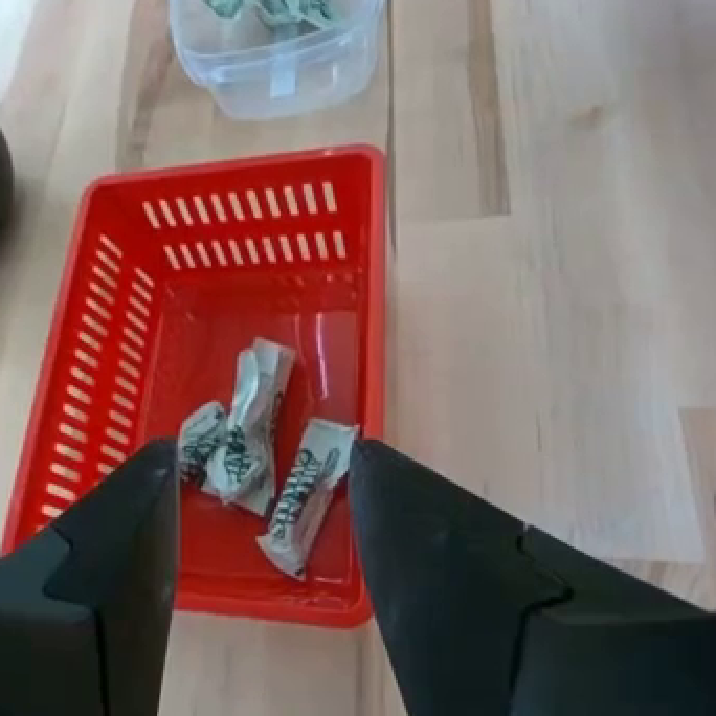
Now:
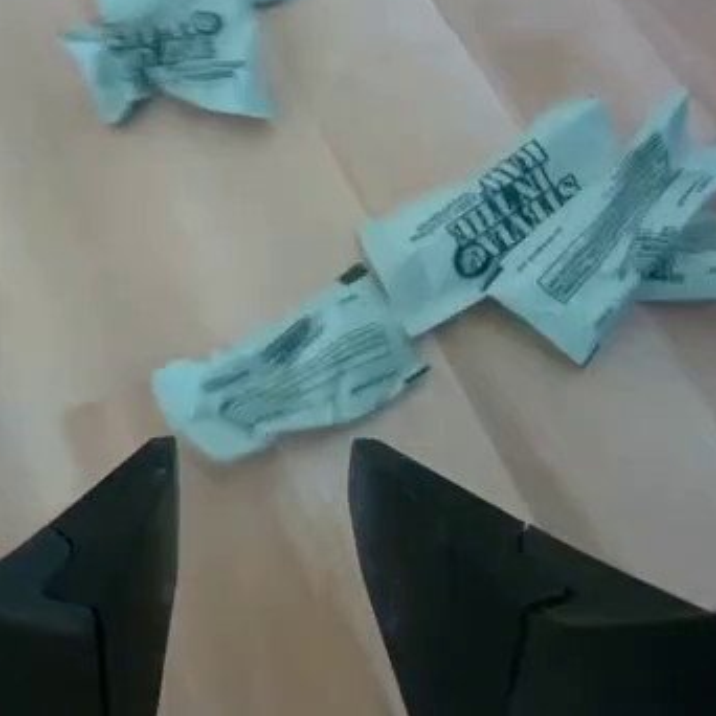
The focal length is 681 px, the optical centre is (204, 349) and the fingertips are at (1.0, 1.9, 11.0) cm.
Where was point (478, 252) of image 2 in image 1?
out of view
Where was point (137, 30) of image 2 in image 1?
out of view
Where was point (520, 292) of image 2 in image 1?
out of view
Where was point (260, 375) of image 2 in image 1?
out of view
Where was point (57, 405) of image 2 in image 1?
[680, 402]
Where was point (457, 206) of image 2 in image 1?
out of view
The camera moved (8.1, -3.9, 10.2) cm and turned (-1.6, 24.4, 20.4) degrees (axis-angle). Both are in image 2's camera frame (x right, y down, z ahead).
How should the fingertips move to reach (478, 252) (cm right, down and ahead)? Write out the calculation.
Match in image 1: out of view, so can't triangulate
Depth ≈ 15.0 cm
Right of the camera = (x - centre x) · depth / focal length = (478 - 204) · 15.0 / 681 = 6.0 cm
Down from the camera = (y - centre y) · depth / focal length = (252 - 349) · 15.0 / 681 = -2.1 cm
Offset = (right, down, depth) - fingertips = (6.0, -2.1, 15.0) - (1.0, 1.9, 11.0) = (5.0, -4.0, 4.0) cm
Between the fingers? no
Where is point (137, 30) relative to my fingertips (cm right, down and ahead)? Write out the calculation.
Match in image 1: out of view, so can't triangulate
Depth ≈ 17.3 cm
Right of the camera = (x - centre x) · depth / focal length = (137 - 204) · 17.3 / 681 = -1.7 cm
Down from the camera = (y - centre y) · depth / focal length = (30 - 349) · 17.3 / 681 = -8.1 cm
Offset = (right, down, depth) - fingertips = (-1.7, -8.1, 17.3) - (1.0, 1.9, 11.0) = (-2.7, -10.0, 6.3) cm
Between the fingers? no
